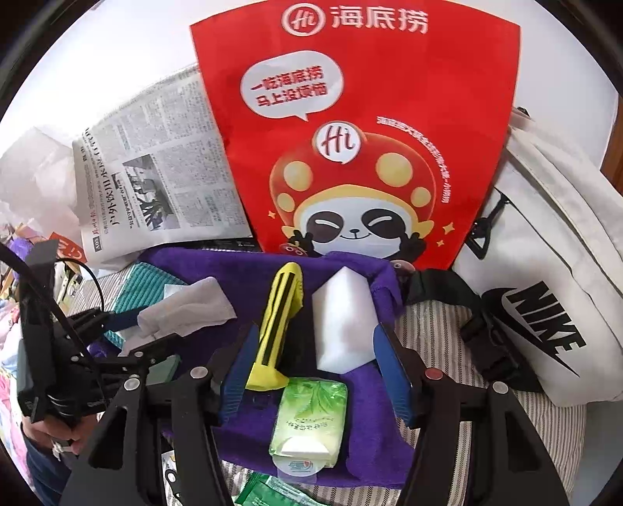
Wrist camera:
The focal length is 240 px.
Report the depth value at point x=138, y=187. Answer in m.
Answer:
~0.224 meters.
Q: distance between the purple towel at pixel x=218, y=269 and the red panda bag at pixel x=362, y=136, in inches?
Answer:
~8.5 inches.
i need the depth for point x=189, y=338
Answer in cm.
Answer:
~23.9 centimeters.
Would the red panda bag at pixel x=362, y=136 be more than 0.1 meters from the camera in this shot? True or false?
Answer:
True.
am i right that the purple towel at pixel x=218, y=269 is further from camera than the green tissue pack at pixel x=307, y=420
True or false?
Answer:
True.
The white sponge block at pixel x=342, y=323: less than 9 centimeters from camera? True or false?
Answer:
False.
